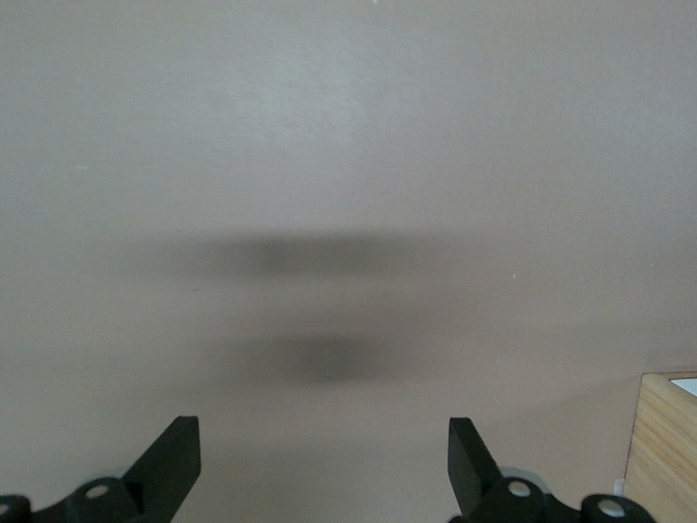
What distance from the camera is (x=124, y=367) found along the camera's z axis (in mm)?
307

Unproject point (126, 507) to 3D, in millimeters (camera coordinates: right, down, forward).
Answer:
(-52, 56, 96)

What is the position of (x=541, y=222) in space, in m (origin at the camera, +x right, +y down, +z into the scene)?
(0.141, -0.032, 0.313)

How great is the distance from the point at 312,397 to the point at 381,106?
21.9cm

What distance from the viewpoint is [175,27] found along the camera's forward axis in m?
0.26

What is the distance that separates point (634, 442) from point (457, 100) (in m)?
0.33

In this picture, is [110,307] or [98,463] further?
[98,463]

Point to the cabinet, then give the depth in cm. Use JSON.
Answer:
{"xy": [667, 447], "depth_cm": 33.5}

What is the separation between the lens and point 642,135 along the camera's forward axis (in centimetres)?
30.5

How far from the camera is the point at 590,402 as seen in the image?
0.35 meters

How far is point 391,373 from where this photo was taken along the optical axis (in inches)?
12.94

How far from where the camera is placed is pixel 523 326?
1.084ft

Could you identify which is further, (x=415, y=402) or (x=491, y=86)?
(x=415, y=402)

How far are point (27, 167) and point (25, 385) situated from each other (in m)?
0.16

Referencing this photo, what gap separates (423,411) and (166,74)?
30.5 cm

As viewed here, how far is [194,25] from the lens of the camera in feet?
0.86

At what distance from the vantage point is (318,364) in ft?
1.05

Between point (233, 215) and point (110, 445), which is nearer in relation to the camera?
point (233, 215)
